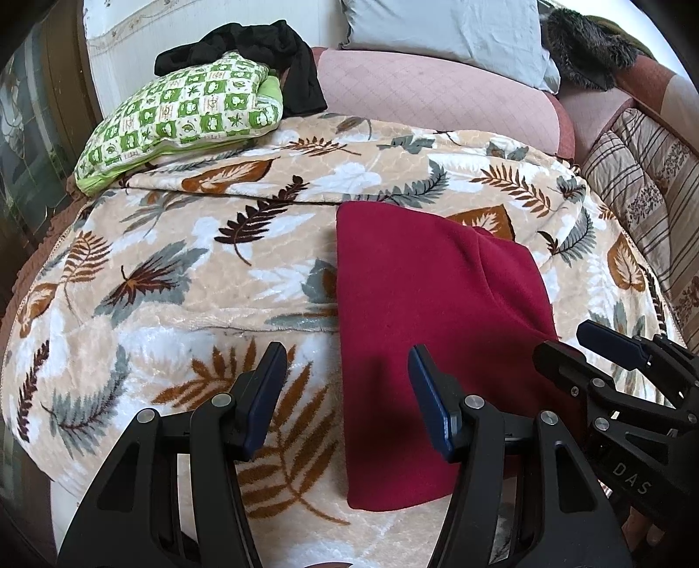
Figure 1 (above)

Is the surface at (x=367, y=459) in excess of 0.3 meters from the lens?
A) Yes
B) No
B
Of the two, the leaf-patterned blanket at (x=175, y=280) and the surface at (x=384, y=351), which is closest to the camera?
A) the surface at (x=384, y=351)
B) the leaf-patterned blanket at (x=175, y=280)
A
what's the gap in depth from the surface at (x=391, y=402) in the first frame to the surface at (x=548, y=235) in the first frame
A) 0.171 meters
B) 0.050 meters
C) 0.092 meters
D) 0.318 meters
A
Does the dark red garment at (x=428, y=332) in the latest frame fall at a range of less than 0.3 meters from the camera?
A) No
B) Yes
B
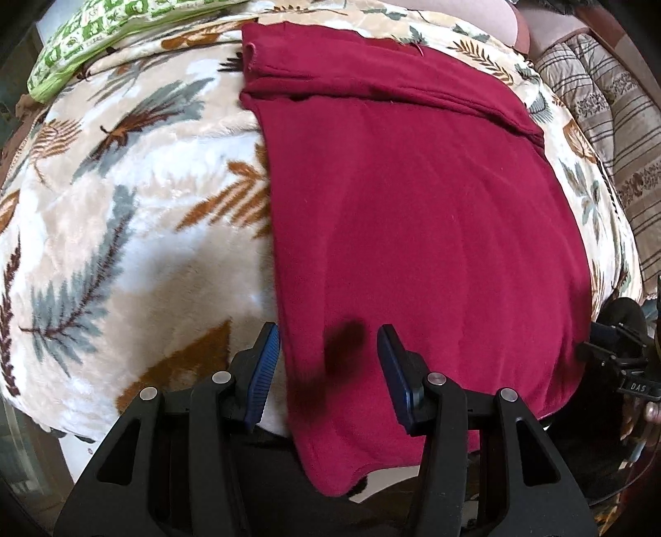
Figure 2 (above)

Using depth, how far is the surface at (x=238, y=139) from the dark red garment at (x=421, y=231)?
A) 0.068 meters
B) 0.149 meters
B
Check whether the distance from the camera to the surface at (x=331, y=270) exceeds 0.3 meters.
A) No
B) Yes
A
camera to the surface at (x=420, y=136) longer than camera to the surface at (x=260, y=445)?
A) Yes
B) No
A
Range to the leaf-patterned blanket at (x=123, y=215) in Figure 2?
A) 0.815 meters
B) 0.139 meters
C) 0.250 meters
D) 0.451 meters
B
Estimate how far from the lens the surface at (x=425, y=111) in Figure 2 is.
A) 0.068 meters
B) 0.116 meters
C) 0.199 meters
C
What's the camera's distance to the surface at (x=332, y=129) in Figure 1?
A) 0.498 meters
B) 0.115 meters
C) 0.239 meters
A
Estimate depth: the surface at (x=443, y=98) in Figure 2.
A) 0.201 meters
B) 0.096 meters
A
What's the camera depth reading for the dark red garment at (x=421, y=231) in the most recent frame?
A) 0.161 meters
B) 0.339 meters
A
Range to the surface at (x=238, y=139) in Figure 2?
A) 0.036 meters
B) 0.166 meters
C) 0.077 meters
B
